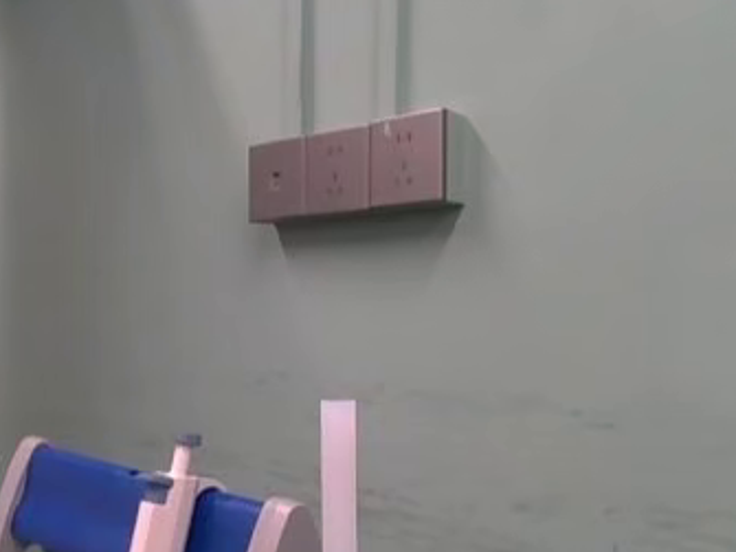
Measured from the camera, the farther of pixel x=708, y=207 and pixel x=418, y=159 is pixel x=418, y=159.
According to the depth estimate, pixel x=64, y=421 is 1.23 m from the camera.
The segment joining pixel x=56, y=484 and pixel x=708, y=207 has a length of 0.54 m.
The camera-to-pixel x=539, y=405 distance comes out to 0.77 m.
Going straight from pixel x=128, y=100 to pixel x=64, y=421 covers 0.47 m.
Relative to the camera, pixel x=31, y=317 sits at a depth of 1.30 m.
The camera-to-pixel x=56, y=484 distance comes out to 0.60 m.
